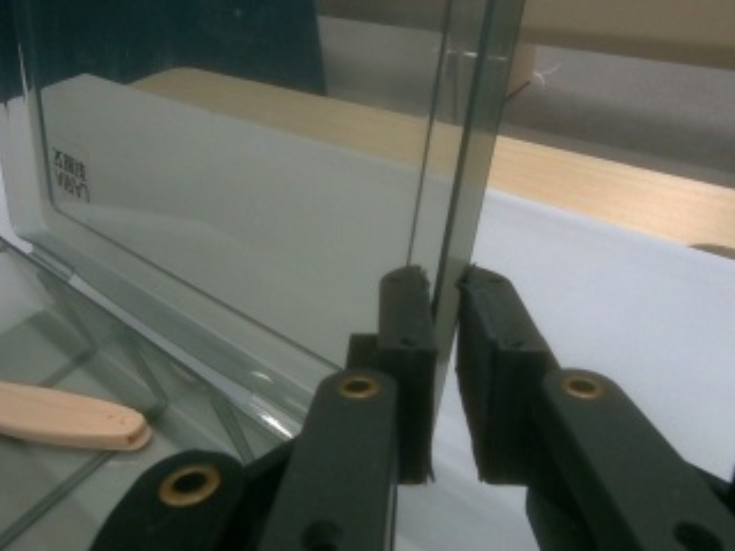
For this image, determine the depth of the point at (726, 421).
0.152 m
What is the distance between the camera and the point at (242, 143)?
0.149 m
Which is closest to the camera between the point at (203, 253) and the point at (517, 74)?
the point at (203, 253)
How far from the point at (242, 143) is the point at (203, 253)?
0.046 m
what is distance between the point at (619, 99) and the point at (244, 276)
1.936 m
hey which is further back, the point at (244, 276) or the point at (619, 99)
the point at (619, 99)
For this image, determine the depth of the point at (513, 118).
1.711 m
